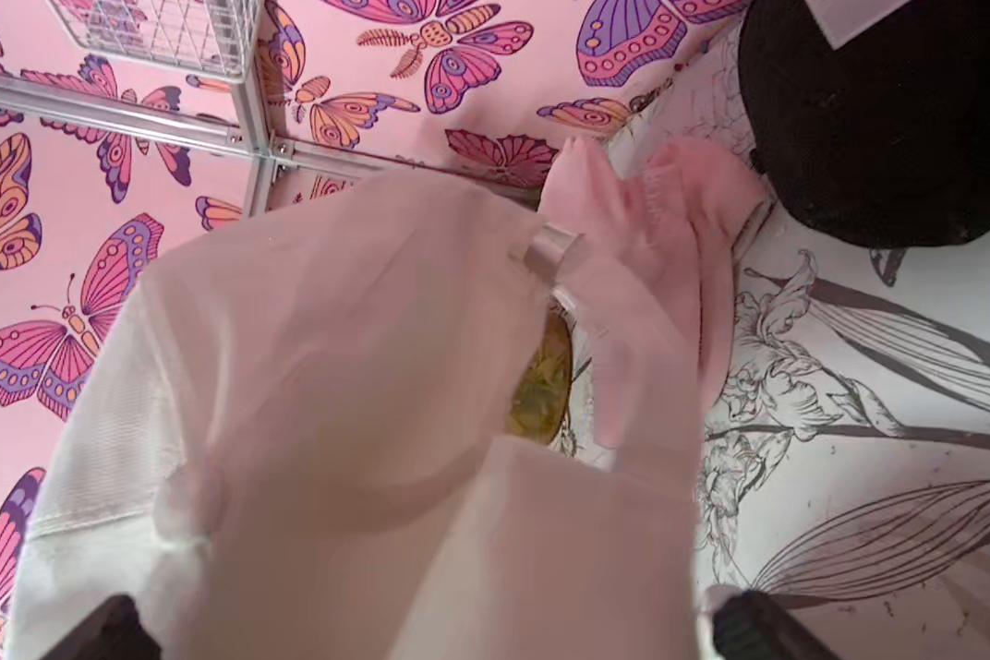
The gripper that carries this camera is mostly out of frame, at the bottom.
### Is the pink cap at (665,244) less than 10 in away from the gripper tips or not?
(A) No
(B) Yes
(A)

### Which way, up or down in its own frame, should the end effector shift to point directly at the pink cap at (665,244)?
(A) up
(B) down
(B)

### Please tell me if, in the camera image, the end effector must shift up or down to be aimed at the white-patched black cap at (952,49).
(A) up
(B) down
(A)

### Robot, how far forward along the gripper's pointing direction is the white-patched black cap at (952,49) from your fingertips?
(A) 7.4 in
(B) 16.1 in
(A)

